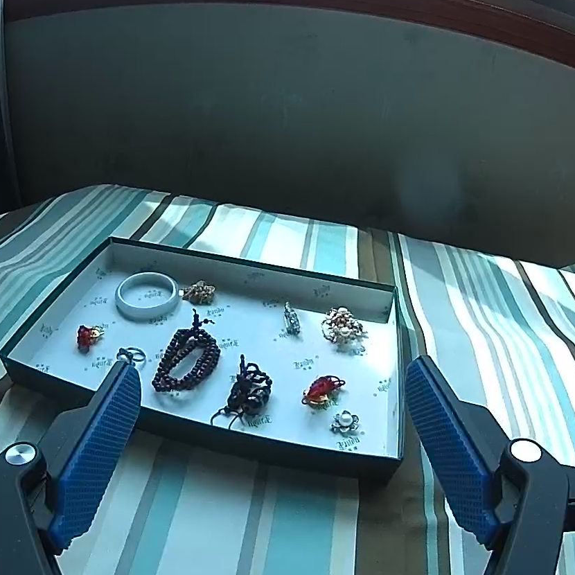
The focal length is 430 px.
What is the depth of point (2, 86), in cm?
79.7
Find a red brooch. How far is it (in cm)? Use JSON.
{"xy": [90, 336], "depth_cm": 36.8}
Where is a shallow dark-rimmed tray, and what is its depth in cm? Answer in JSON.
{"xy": [269, 449], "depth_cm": 27.6}
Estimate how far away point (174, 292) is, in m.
0.437
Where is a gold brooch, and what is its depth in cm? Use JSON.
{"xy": [343, 325], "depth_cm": 40.7}
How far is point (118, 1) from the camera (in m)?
0.723
